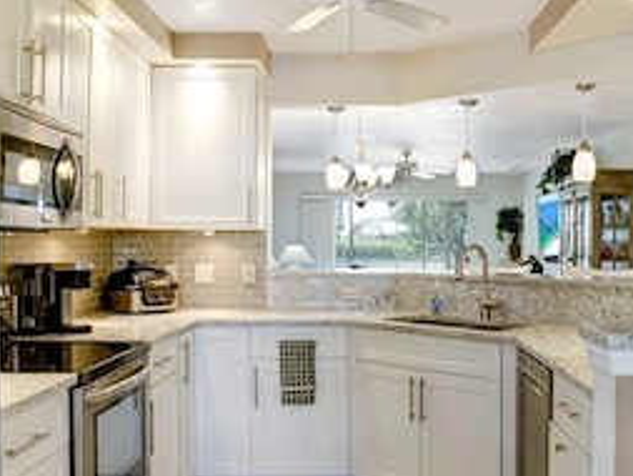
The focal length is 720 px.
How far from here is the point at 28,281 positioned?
10.6 feet

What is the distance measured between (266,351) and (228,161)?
108 cm

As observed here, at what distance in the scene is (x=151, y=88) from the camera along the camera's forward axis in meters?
4.13

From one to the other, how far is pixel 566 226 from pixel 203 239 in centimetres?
432

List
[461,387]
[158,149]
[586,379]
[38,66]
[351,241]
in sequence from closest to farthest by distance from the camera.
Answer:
1. [586,379]
2. [38,66]
3. [461,387]
4. [158,149]
5. [351,241]

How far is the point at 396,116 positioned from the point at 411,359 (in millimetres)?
2964

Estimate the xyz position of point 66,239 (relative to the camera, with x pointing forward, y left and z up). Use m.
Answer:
(3.77, 1.26, -0.01)

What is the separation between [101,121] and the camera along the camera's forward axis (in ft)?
11.2

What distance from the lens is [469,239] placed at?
36.9 ft

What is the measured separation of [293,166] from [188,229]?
660 centimetres

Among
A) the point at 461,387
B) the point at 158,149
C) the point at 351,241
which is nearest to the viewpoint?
the point at 461,387

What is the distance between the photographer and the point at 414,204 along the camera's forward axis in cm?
1124

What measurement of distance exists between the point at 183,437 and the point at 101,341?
992 mm

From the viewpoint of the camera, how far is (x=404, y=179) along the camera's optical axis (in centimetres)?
1004

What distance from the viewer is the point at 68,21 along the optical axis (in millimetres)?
3021

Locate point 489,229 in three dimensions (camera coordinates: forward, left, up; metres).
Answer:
(11.04, -2.73, 0.13)

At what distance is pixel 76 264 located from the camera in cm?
376

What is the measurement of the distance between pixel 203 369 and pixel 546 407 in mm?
1935

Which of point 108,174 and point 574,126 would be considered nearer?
point 108,174

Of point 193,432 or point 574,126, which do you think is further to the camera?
point 574,126

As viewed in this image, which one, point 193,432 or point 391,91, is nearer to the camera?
point 193,432

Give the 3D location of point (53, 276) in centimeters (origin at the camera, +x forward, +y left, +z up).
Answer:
(328, 115, -17)

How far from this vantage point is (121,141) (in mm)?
3668
